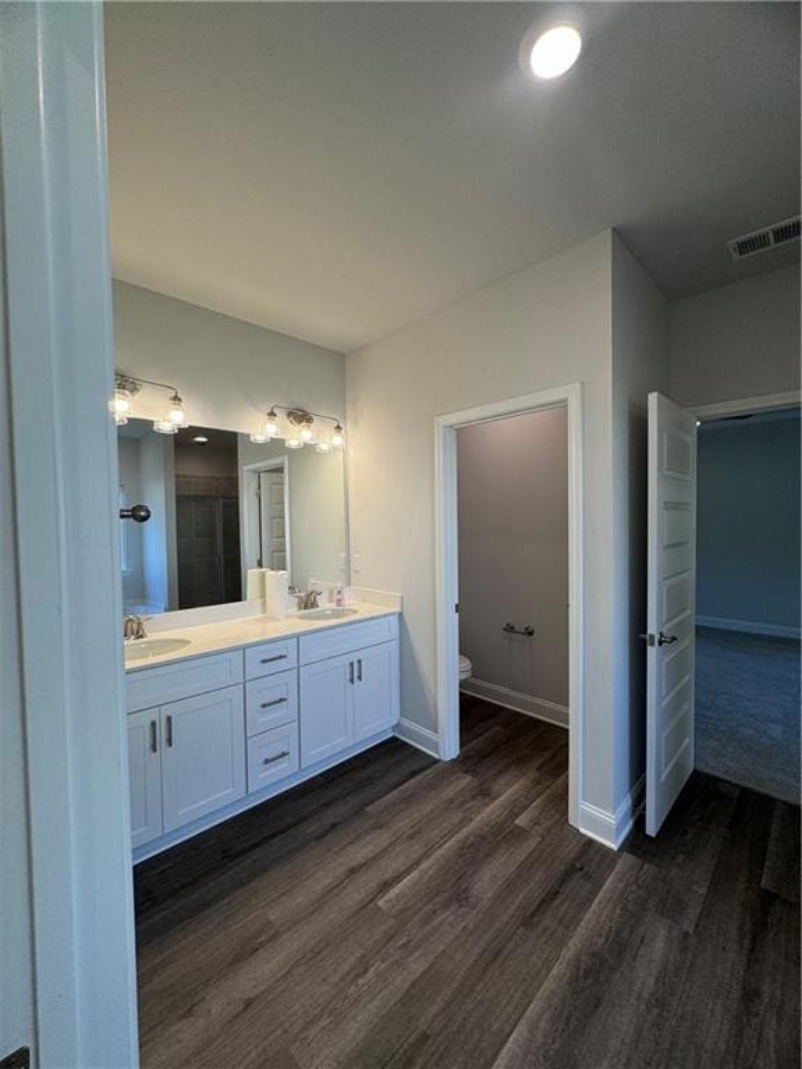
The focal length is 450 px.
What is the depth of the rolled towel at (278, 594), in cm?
278.5
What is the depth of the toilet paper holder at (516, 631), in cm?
340.4
